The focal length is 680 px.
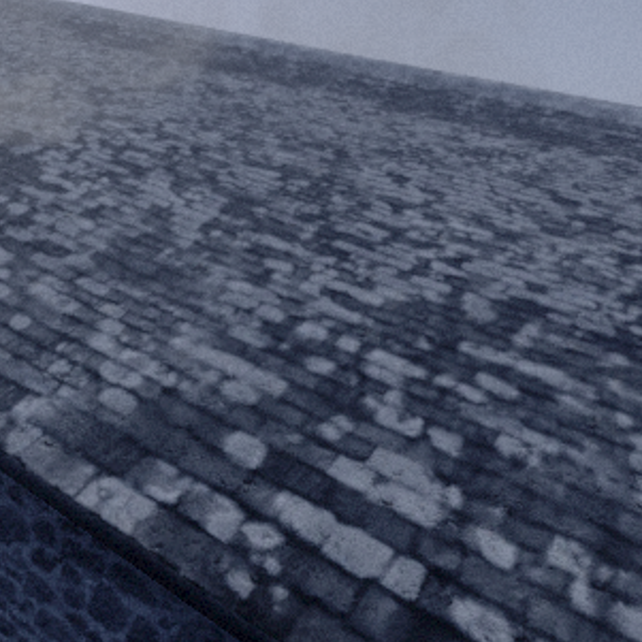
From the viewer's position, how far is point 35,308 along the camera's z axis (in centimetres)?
638

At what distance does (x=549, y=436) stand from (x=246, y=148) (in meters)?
5.63

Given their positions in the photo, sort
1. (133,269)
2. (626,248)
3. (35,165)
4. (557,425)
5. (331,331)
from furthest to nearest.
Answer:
1. (35,165)
2. (626,248)
3. (133,269)
4. (331,331)
5. (557,425)

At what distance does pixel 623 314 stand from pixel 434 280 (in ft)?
5.56

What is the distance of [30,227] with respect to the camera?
292 inches

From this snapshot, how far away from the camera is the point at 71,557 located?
5055 millimetres

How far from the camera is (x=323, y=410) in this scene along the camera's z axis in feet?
18.8

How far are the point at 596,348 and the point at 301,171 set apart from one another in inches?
163

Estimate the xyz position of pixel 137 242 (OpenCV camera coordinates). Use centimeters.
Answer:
(-208, -90, 742)

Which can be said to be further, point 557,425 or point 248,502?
point 557,425

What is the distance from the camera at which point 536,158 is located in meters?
9.60

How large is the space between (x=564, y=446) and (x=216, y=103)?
7406mm

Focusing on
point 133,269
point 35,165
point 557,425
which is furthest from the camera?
point 35,165

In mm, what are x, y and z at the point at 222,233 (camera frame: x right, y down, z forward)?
(-1144, -1017, 7691)

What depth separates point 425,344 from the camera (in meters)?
6.48

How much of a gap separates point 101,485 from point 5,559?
43.9 inches

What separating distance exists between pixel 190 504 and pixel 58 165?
5.60 m

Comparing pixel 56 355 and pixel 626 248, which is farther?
pixel 626 248

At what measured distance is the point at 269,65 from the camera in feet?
38.8

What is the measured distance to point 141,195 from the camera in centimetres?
820

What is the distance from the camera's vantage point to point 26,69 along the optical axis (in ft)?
36.6

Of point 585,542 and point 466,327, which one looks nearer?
point 585,542

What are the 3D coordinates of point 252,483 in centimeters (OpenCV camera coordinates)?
(-54, 117, 516)
